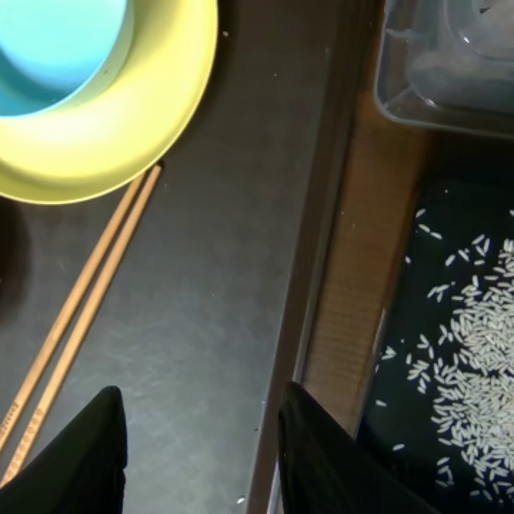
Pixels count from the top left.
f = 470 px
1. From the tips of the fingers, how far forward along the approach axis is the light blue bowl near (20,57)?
0.222 m.
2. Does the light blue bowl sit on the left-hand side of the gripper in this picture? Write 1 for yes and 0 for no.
1
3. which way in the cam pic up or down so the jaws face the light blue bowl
Up.
